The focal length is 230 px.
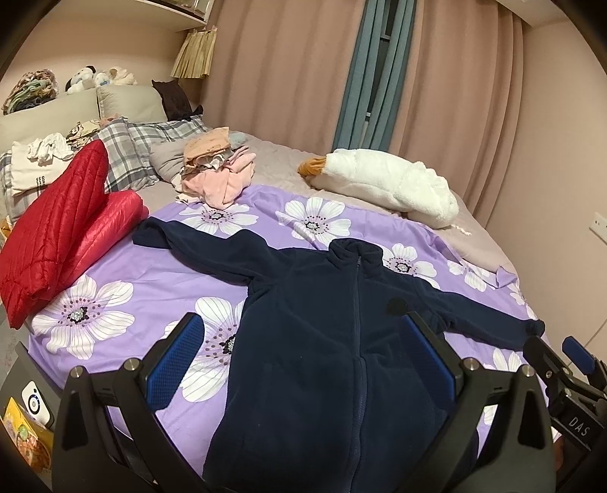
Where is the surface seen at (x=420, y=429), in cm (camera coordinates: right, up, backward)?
(15.7, -24.1, -20.7)

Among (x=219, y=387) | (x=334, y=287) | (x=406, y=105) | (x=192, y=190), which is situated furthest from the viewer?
(x=406, y=105)

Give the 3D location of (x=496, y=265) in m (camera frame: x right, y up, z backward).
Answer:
(0.696, -0.060, -0.623)

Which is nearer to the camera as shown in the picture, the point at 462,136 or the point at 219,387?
the point at 219,387

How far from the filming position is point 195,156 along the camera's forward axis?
62.2 centimetres

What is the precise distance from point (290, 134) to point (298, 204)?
0.817m

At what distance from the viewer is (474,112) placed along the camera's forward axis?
957 millimetres

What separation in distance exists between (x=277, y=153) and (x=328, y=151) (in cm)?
35.1

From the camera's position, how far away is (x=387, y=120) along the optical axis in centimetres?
114.5

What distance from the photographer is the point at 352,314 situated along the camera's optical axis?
402 mm

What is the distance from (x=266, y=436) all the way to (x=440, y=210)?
2.509 ft

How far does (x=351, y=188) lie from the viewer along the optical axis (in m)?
0.745

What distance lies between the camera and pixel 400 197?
69.2 cm

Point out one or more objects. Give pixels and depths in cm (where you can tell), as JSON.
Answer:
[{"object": "white plush goose", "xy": [383, 186], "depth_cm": 70.5}, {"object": "red quilted jacket", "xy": [57, 235]}, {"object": "navy fleece zip jacket", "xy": [323, 334], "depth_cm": 34.4}, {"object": "purple flowered sheet", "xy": [125, 281], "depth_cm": 35.6}]

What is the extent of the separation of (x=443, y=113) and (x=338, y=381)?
147.4cm

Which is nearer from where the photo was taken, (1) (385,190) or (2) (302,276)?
(2) (302,276)

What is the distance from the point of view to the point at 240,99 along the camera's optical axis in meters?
1.213

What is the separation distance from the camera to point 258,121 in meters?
1.282
